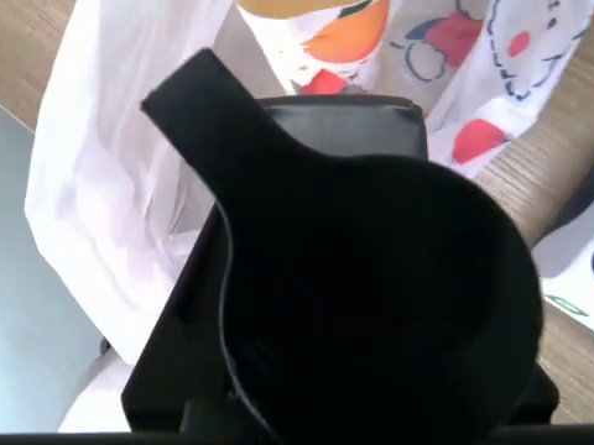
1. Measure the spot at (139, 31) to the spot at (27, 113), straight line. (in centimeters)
~15.9 centimeters
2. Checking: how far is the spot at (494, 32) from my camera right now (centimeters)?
~18.2 centimeters
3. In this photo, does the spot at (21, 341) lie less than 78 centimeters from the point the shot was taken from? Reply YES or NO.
NO
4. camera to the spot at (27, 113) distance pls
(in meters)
~0.288 meters
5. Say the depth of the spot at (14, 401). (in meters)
~1.206 meters
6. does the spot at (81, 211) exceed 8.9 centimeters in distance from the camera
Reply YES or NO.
YES
